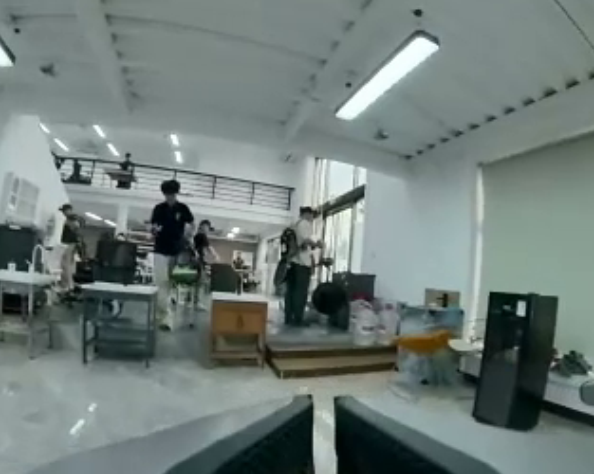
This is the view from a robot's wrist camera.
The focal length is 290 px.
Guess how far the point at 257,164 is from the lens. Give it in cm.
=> Approx. 647.8 cm
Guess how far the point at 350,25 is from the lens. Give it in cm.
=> Approx. 182.9 cm
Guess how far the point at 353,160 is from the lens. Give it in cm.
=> Approx. 384.4 cm
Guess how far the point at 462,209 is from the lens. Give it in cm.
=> Approx. 316.8 cm
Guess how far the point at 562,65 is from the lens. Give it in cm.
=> Approx. 159.5 cm
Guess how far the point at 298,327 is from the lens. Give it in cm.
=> Approx. 413.4 cm
